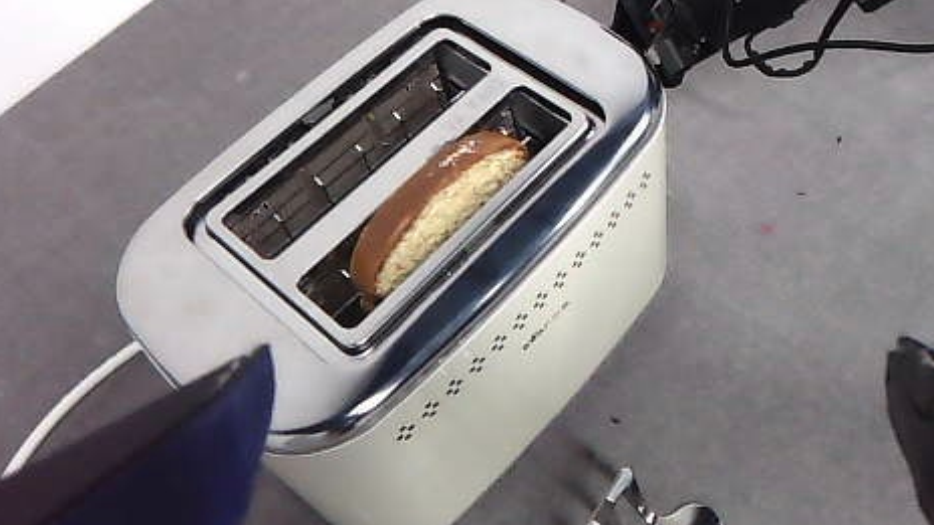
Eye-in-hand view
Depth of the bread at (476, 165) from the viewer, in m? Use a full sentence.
The distance from the camera to the bread at (476, 165) is 0.409 m.
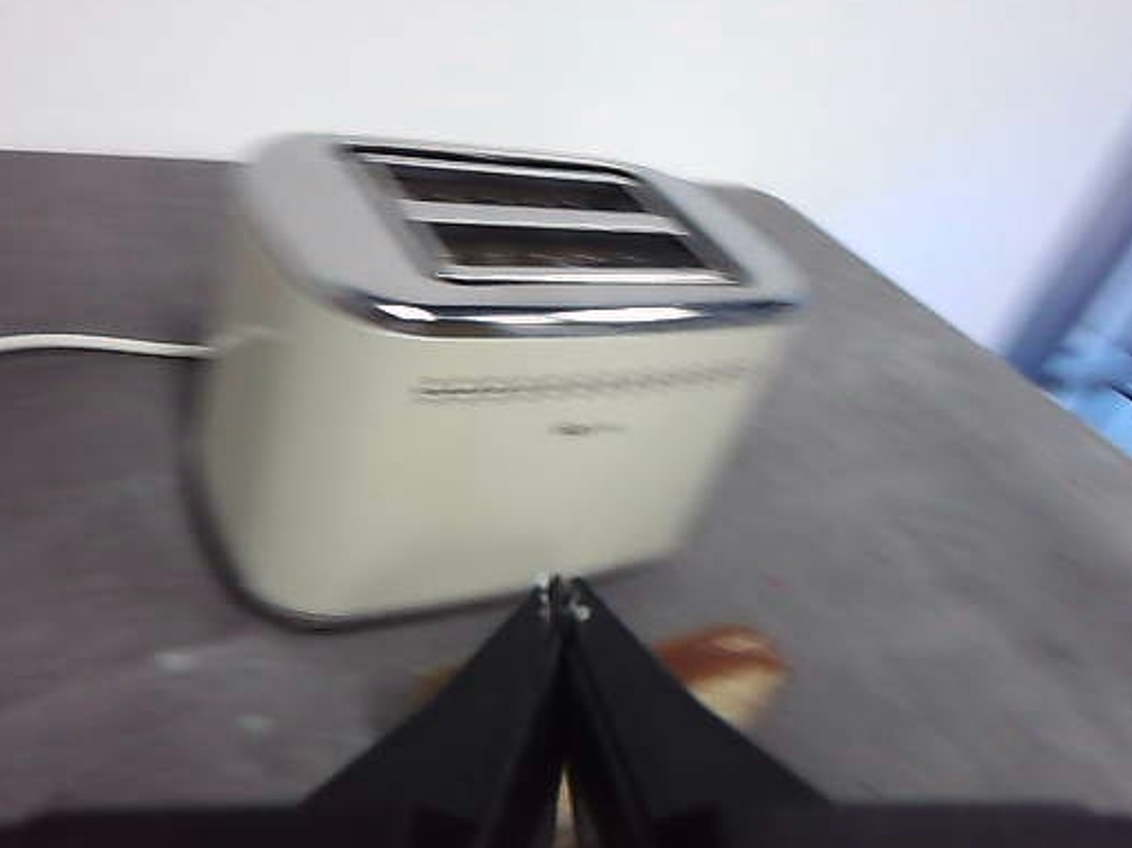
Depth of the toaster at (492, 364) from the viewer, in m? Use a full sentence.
The distance from the camera to the toaster at (492, 364) is 0.375 m.
